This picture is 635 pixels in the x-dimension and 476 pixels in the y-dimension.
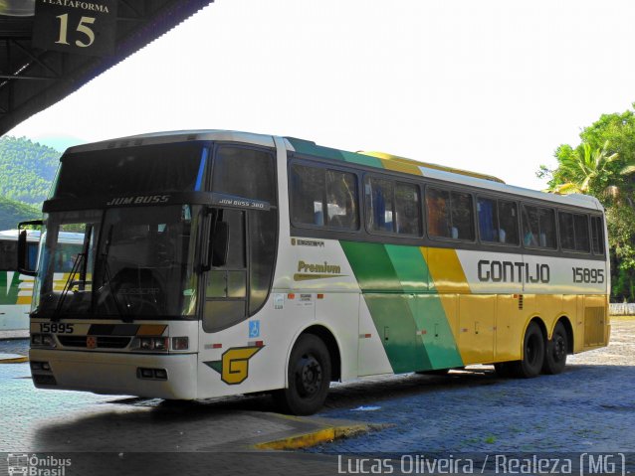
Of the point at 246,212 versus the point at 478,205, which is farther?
the point at 478,205

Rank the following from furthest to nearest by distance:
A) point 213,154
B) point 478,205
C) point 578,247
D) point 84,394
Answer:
point 578,247, point 478,205, point 84,394, point 213,154

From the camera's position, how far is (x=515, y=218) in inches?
695

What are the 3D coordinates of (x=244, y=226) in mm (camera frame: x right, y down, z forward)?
(-867, -141, 11141)

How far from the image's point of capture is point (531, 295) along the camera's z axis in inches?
705

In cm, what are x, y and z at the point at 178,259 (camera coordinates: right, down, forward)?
(-153, 24, 1039)

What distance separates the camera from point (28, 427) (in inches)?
394

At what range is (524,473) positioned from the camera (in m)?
8.40

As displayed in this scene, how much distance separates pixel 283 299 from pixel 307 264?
71cm

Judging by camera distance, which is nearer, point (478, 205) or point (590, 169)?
point (478, 205)

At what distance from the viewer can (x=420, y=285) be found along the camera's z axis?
14.6m

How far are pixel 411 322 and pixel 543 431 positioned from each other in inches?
154

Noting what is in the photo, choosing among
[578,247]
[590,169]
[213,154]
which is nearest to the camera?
[213,154]

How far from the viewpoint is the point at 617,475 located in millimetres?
8249

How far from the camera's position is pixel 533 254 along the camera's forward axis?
59.3 ft

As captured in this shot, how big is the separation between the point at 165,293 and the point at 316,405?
282 cm

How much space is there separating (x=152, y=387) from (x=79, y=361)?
107 centimetres

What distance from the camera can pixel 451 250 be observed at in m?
15.5

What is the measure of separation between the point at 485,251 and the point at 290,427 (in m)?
7.49

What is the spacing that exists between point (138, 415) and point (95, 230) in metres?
2.26

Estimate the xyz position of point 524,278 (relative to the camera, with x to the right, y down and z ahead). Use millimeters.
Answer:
(3867, 764, 17609)

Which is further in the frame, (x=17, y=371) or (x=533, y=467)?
(x=17, y=371)

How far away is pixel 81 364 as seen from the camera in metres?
10.7
